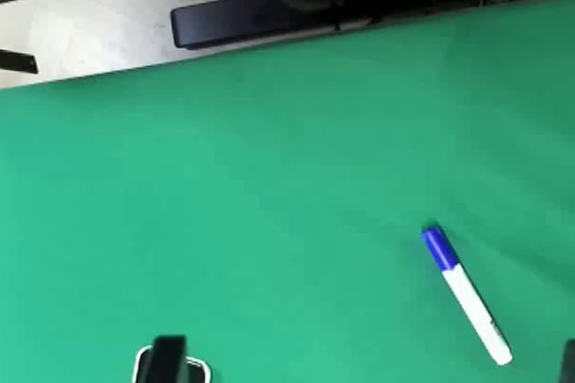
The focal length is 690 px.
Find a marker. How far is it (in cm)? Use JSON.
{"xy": [468, 298], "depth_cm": 57.5}
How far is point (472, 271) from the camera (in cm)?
58.1
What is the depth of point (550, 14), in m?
0.520
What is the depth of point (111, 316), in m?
0.670
